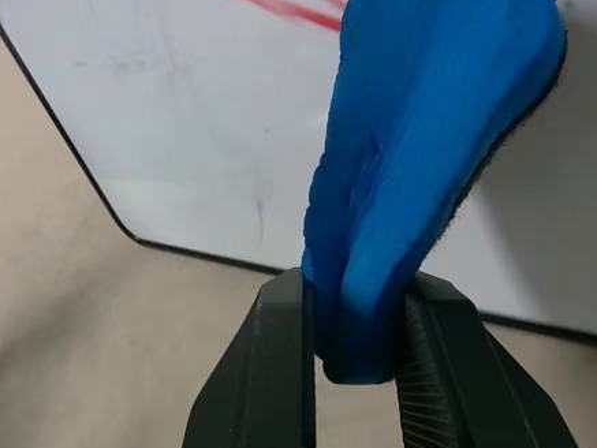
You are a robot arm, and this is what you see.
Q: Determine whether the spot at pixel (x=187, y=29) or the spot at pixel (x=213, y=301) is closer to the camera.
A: The spot at pixel (x=187, y=29)
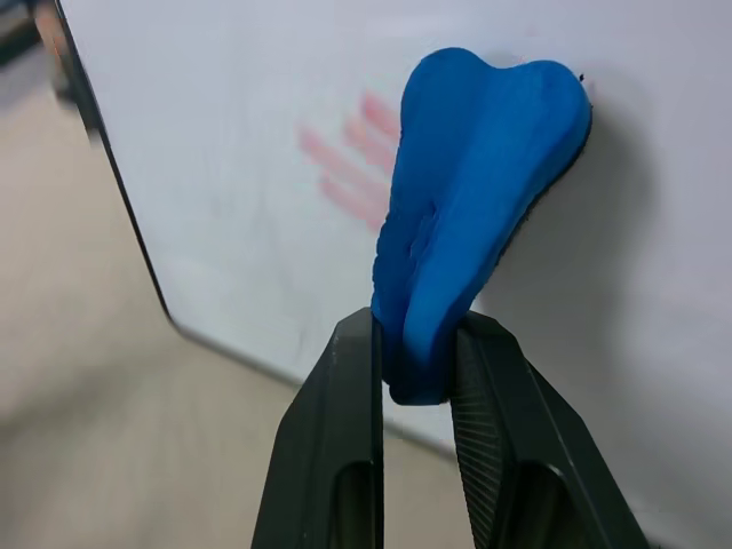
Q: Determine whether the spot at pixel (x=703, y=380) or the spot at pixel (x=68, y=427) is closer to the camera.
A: The spot at pixel (x=703, y=380)
